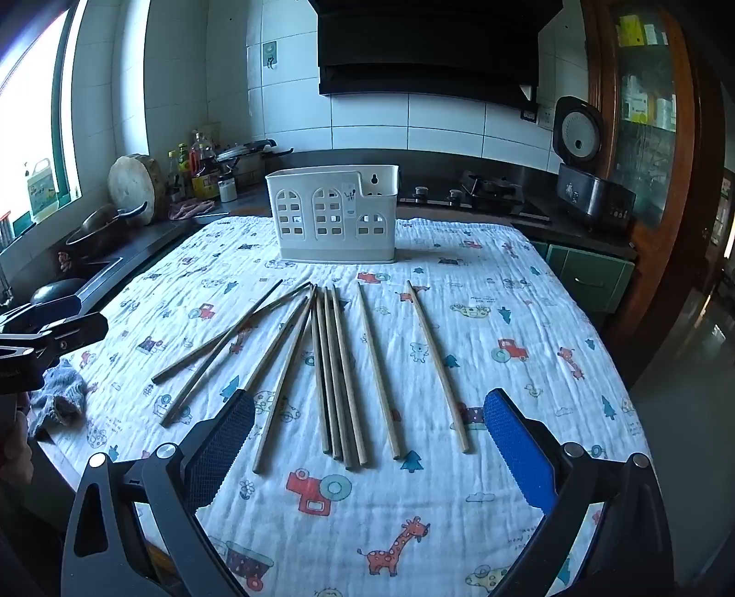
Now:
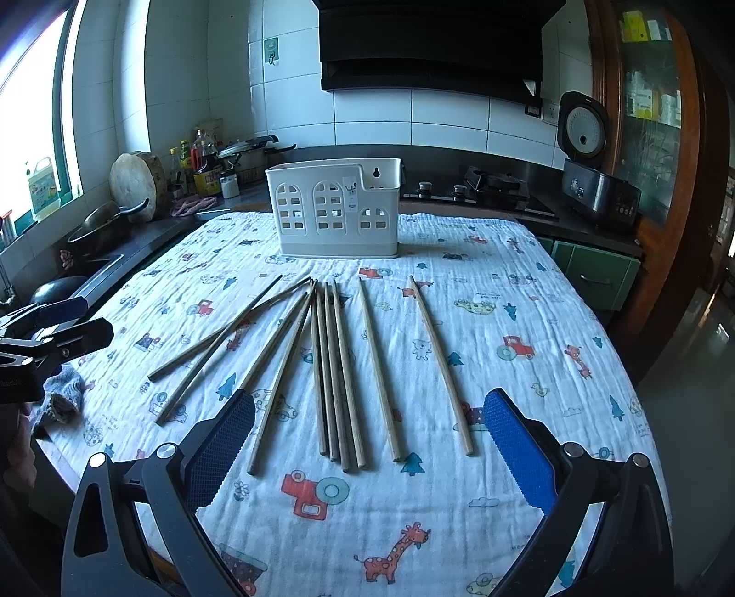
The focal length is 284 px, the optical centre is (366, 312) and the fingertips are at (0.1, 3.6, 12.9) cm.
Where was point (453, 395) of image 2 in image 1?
[450, 396]
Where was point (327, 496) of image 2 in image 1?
[330, 493]
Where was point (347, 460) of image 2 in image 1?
[349, 458]
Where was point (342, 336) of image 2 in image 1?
[342, 339]
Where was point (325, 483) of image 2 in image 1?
[329, 481]
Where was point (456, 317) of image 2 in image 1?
[452, 321]
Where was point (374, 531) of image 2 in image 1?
[376, 525]
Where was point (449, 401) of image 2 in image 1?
[445, 401]
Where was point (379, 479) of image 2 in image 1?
[380, 476]
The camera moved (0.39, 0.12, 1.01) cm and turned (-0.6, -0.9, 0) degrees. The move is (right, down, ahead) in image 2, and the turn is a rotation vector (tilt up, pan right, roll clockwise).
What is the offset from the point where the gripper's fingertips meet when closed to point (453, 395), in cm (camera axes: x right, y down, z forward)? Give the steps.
In image 1: (450, 396)
Lens distortion: small
Without the rotation = (450, 396) rotated by (0.6, 0.9, 0) degrees = (455, 393)
Disparity in x = 455 - 453 = 2 px, too small to triangulate
Estimated depth ≈ 21.7 cm
Right of the camera ≈ 7.1 cm
Down from the camera ≈ 6.8 cm
Offset = (right, down, depth) - fingertips = (7.1, 6.8, 21.7) - (0.1, 3.6, 12.9) = (7.0, 3.2, 8.8) cm
Would the fingertips close on that exact spot? no
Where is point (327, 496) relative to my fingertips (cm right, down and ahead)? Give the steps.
In image 1: (330, 493)
Lens distortion: too large to triangulate
Estimated depth ≈ 15.9 cm
Right of the camera ≈ -2.6 cm
Down from the camera ≈ 12.2 cm
Offset = (right, down, depth) - fingertips = (-2.6, 12.2, 15.9) - (0.1, 3.6, 12.9) = (-2.7, 8.6, 3.0) cm
Would the fingertips close on that exact spot? no
